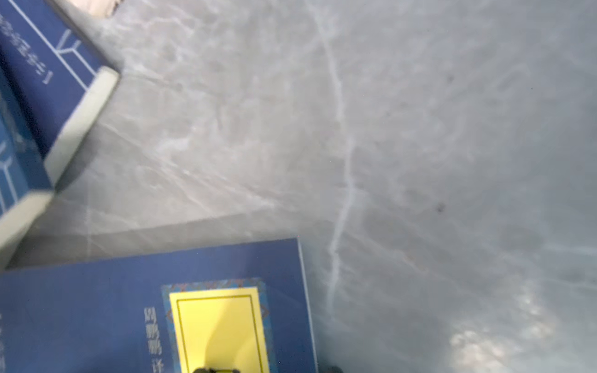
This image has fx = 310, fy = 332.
1. What's the distance to pixel <494, 203> from the camera position?
(A) 8.6 centimetres
(B) 5.0 centimetres
A
2. What's the camera's distance to pixel <92, 144>?
(A) 20.0 centimetres
(B) 37.1 centimetres
(C) 5.8 centimetres
(D) 10.8 centimetres
D
3. camera to pixel <384, 287> distance pls
(A) 4.1 centimetres
(B) 9.1 centimetres
B
